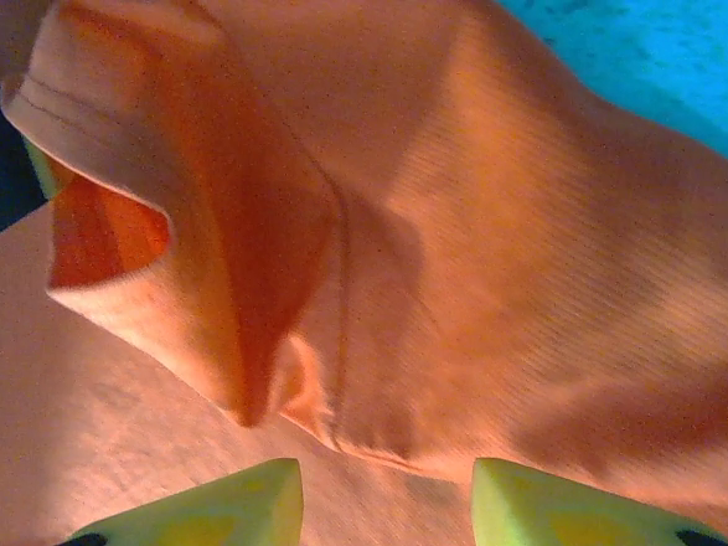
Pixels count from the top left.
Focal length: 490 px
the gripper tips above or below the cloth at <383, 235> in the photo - below
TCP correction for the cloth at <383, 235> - 0.0 centimeters to the left, then 2.6 centimeters up
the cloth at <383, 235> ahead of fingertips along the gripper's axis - 7.1 centimeters
